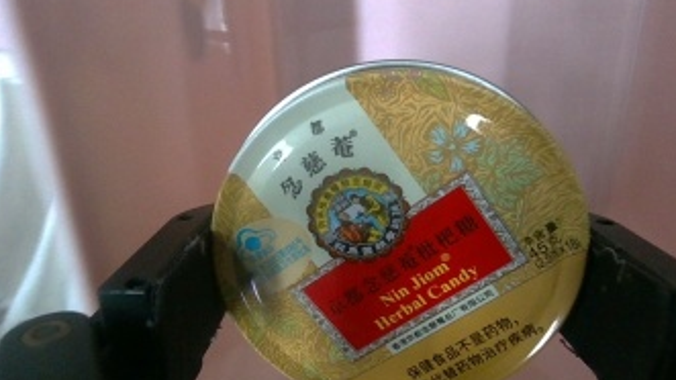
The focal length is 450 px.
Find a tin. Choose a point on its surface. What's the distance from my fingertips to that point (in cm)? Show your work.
Where the fingertips would meet: at (377, 238), depth ≈ 11.2 cm
Tin: at (401, 233), depth ≈ 7.9 cm
Forward = object depth − fingertip depth = 7.9 − 11.2 = -3.3 cm
Right of the fingertips ≈ 0.2 cm
Down from the fingertips ≈ -0.3 cm
Straight-line distance = √(forward² + right² + down²) = √((-3.3)² + 0.2² + (-0.3)²) = 3.3 cm
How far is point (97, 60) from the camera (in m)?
0.20
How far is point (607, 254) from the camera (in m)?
0.08
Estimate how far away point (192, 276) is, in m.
0.08
